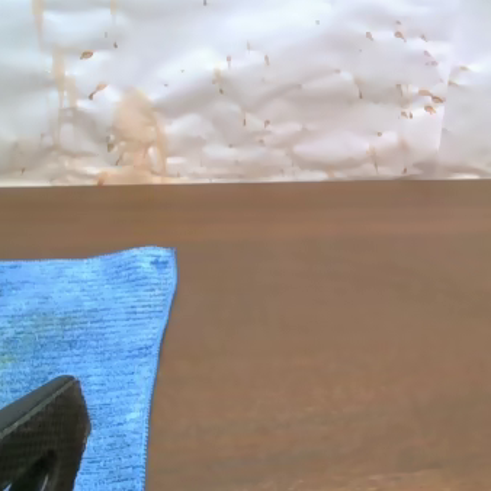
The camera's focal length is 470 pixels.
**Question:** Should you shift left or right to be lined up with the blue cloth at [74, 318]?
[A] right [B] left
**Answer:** B

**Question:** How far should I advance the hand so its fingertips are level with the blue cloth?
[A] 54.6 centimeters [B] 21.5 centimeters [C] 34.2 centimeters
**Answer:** B

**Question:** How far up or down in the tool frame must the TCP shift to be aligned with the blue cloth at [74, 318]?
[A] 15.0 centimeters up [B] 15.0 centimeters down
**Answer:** B

